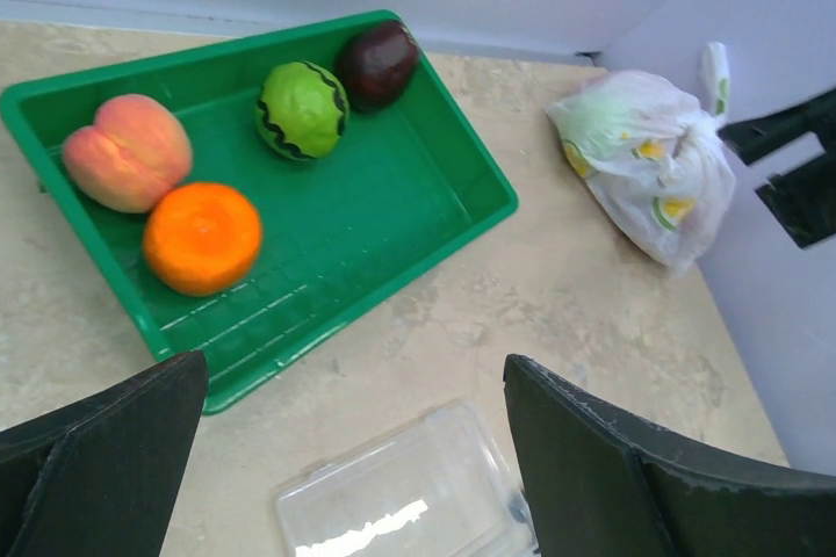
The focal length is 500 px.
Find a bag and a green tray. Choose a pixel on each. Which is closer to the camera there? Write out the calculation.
Bag: at (643, 145), depth ≈ 62.8 cm
Green tray: at (373, 209), depth ≈ 49.3 cm
Comparison: 49.3 < 62.8
Closer to the camera: green tray
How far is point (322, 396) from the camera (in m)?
0.41
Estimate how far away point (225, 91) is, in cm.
44.1
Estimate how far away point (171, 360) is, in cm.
13.0
